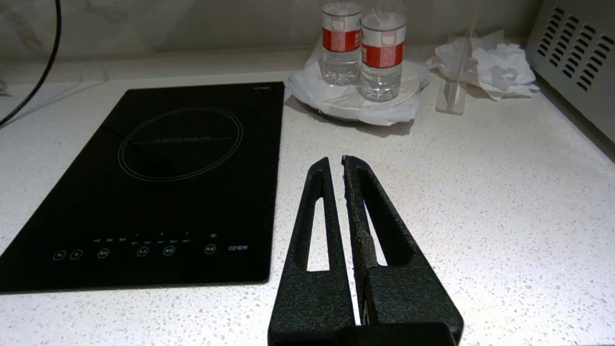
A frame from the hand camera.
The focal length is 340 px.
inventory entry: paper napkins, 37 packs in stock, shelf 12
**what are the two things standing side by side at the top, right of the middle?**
clear bottles with red and white labels

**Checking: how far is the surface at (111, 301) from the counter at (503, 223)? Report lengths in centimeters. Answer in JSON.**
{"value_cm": 44.3}

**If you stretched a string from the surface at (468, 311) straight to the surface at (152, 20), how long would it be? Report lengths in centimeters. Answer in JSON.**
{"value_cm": 70.6}

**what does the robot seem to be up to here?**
reaching over a kitchen counter

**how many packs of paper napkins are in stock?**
there are 37 packs of paper napkins in stock.

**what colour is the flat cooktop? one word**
black

